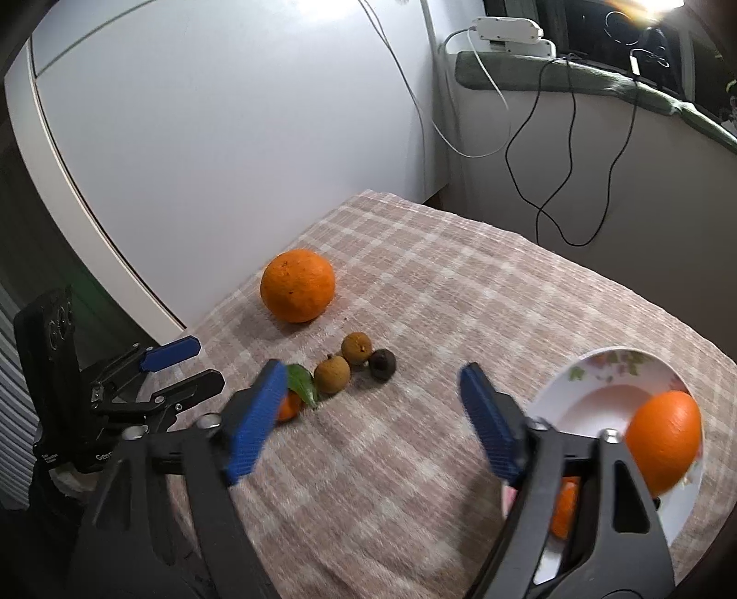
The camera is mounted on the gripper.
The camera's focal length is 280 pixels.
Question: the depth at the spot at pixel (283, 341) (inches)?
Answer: 10.3 inches

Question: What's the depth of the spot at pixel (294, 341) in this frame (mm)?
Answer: 259 millimetres

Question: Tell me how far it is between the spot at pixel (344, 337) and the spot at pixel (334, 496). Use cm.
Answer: 12.6 centimetres

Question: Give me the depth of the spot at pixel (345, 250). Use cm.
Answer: 33.2 centimetres

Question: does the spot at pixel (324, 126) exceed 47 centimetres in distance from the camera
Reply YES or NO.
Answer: NO

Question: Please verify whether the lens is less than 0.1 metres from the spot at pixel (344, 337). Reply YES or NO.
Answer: NO

